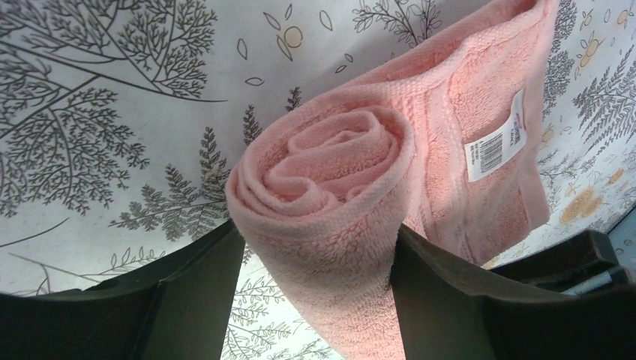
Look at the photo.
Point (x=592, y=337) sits 4 cm from the camera.
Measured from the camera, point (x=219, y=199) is 14 cm away.
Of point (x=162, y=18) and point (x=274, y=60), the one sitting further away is point (x=274, y=60).
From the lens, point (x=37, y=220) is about 11 cm away.
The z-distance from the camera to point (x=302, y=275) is 11 cm.
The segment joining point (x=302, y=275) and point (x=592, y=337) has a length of 8 cm.
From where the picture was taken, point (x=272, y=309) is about 20 cm away.
